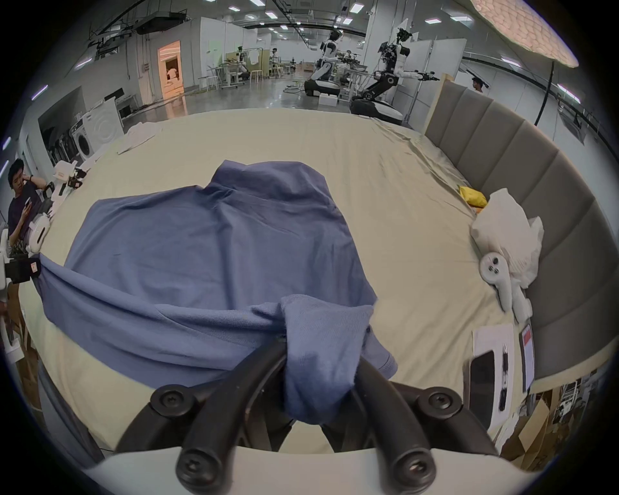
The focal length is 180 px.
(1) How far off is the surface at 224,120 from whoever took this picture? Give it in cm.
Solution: 54.5 cm.
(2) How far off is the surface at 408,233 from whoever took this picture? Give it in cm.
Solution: 29.8 cm.
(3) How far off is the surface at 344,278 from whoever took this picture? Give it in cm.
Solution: 23.0 cm.
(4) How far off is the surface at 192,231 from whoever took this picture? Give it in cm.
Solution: 24.9 cm.
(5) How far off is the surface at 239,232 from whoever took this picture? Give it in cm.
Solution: 24.5 cm.
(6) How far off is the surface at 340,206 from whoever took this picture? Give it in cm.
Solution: 31.3 cm.
